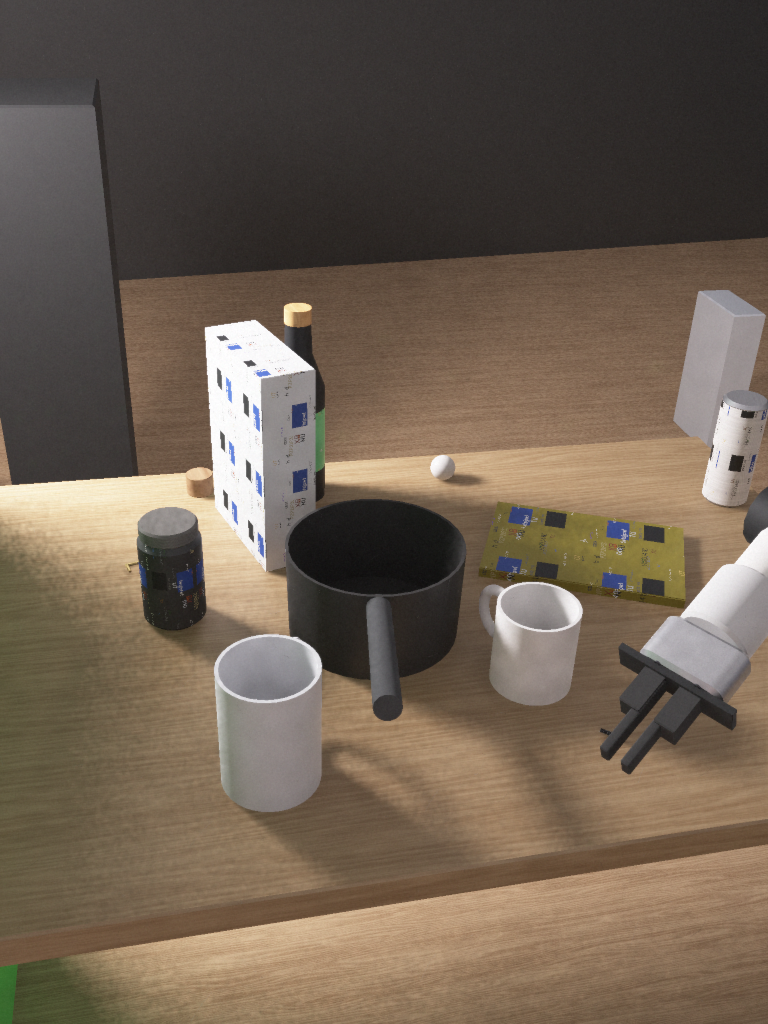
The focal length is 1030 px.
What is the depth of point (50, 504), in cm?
118.9
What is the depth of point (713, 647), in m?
0.762
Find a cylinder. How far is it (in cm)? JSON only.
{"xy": [199, 482], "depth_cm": 120.2}
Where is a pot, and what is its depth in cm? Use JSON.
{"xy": [373, 565], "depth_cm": 107.0}
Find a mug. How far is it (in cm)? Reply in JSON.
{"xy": [527, 651], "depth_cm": 88.8}
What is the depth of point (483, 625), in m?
1.017
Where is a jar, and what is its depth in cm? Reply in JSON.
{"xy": [171, 568], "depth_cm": 95.0}
